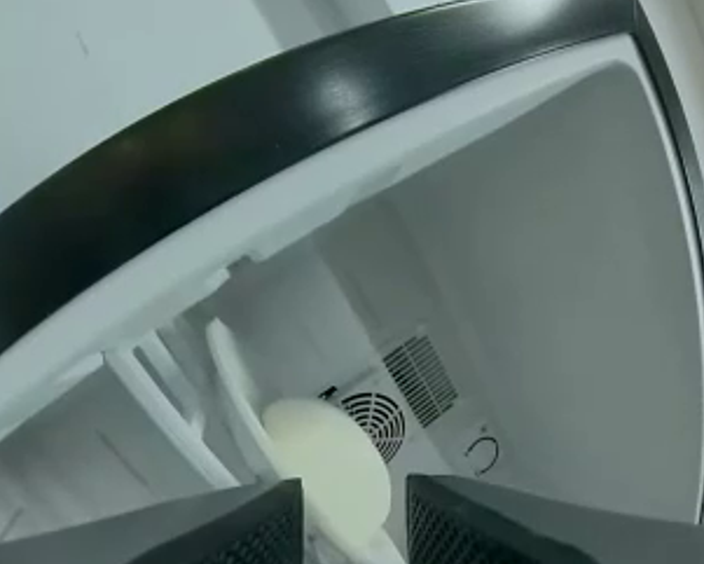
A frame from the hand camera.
Can you tell how far the point at x=592, y=457 is from the camera? Give it in centimeters.
22.5 cm or so.
How far away from the viewer does the point at x=389, y=282 sit? Give it in centimeters.
Estimated at 28.1 cm.
Compared to the point at x=377, y=492, how much farther from the lens is the point at x=658, y=480? Give it in centimeters.
By about 3.4 cm.
i need the depth for the point at x=445, y=22
Give it in centimeters.
Depth: 6.6 cm.
Guess how far the point at x=363, y=57 is from the lens. Give it in centimeters.
Close to 6.1 cm.
